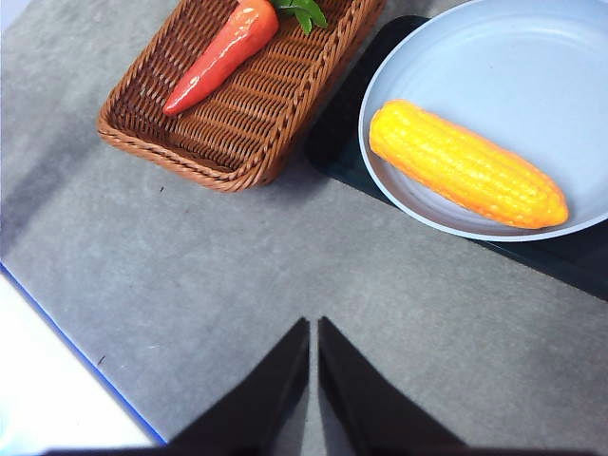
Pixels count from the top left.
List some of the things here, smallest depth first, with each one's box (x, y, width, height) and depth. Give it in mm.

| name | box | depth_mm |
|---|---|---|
| black tray | [305, 16, 303, 284] | 253 |
| yellow corn cob | [370, 100, 198, 128] | 259 |
| light blue plate | [359, 0, 249, 241] | 308 |
| brown wicker basket | [97, 0, 287, 192] | 372 |
| red carrot | [163, 0, 116, 116] | 378 |

